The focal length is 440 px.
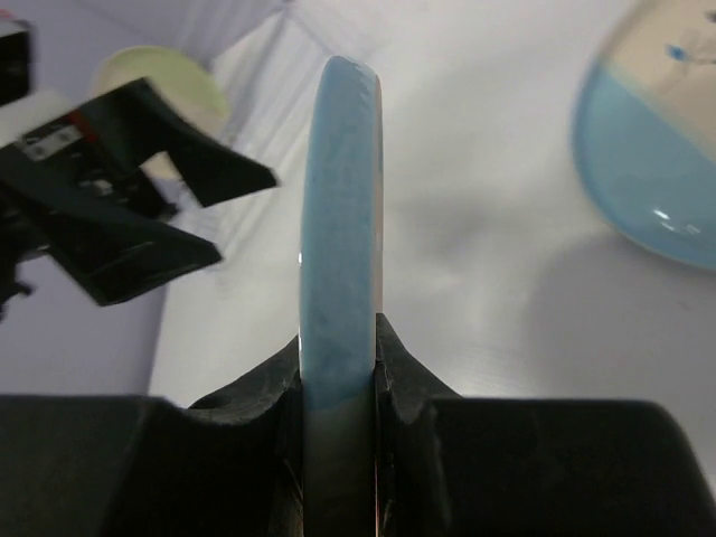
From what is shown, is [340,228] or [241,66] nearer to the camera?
[340,228]

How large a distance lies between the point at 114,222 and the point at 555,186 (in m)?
0.29

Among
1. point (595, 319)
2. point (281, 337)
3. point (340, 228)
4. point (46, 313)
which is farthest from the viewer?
point (46, 313)

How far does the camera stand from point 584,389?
28.2 centimetres

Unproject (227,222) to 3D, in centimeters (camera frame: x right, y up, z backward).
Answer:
(-22.5, 7.1, -70.9)

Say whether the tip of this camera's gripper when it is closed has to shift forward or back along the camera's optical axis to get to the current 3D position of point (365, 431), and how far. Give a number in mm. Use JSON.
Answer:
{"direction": "back", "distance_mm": 58}

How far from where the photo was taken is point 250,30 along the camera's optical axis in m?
0.78

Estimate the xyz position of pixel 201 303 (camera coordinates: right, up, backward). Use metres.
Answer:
(-0.271, -0.062, -0.721)

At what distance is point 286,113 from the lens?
633 mm

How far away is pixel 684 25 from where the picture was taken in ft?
0.90

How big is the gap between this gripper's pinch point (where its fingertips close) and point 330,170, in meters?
0.06

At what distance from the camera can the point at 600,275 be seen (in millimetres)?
288

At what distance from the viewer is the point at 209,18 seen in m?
0.77

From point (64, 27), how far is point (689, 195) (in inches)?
37.76

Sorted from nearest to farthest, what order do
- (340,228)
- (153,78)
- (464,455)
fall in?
(464,455) < (340,228) < (153,78)

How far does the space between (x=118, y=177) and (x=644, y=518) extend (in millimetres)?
333

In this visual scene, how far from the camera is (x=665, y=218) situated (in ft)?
0.86

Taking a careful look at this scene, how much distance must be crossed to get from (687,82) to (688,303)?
137mm

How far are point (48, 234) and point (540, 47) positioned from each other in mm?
370

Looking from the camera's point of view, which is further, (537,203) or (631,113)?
(537,203)

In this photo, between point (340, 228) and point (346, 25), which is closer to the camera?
point (340, 228)

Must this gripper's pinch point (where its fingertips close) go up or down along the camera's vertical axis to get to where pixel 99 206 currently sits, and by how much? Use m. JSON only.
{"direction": "up", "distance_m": 0.051}

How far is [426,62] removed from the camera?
444mm

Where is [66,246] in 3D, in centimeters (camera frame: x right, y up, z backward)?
(-16.6, 1.1, -24.0)

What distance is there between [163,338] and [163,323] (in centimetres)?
2.9

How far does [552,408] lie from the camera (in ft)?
0.11

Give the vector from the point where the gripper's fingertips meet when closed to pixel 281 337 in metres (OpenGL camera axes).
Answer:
(-0.099, -0.069, -0.389)
